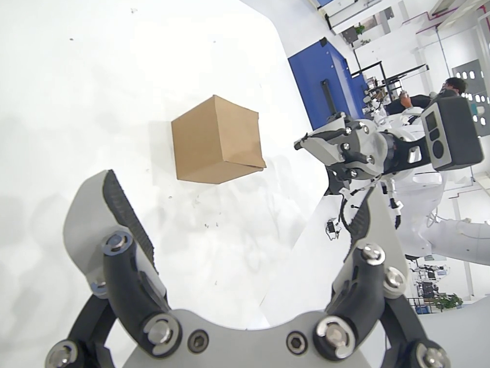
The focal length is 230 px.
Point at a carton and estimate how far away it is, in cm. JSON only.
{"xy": [217, 140], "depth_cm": 25.5}
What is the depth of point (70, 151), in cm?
20.2
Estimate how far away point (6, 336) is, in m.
0.140
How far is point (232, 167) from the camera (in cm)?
27.6
